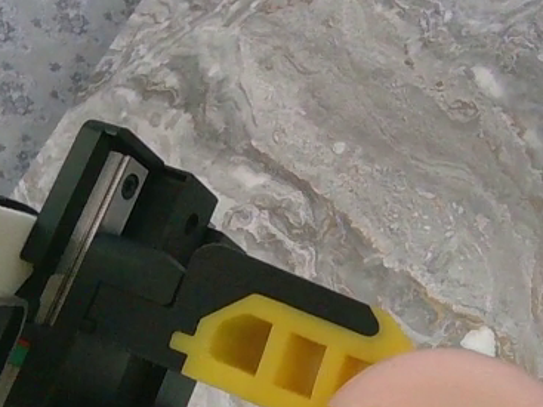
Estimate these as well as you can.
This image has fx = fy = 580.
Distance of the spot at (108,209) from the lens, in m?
about 0.138 m

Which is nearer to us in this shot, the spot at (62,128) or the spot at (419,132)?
the spot at (419,132)

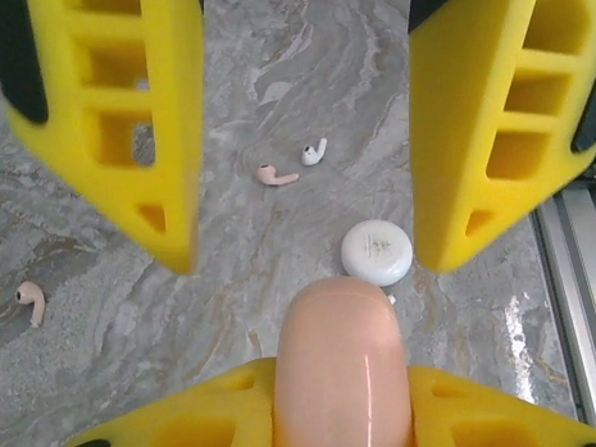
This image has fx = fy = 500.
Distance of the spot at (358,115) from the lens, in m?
about 0.430 m

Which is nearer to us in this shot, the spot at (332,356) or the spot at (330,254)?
the spot at (332,356)

